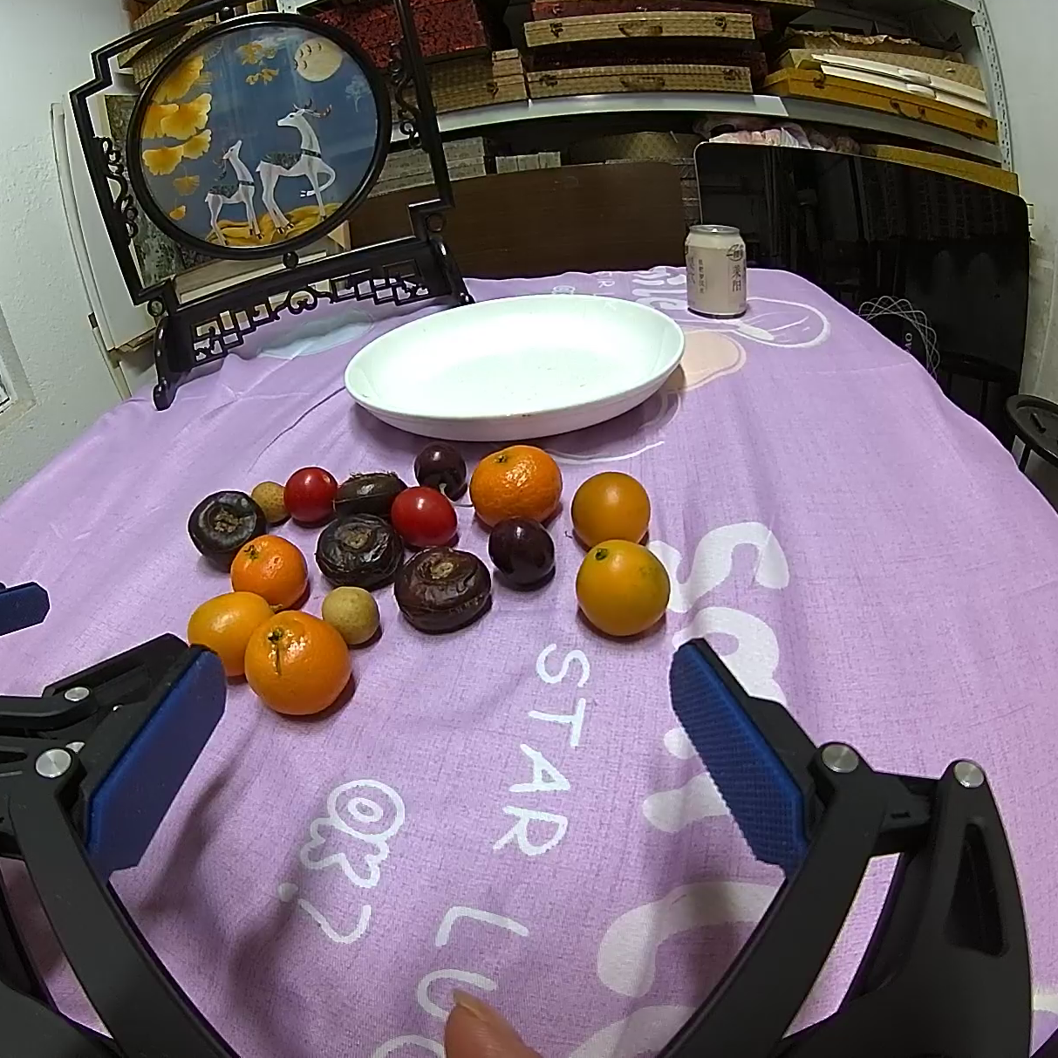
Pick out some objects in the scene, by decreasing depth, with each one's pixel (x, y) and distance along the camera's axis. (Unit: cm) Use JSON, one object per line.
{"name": "brown storage box", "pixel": [470, 82], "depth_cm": 97.6}
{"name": "brown storage box", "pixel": [624, 78], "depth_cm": 89.1}
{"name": "white oval plate", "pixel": [521, 366], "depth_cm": 42.0}
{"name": "red cherry tomato", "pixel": [310, 492], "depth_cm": 28.7}
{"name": "red cherry tomato", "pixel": [423, 516], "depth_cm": 25.5}

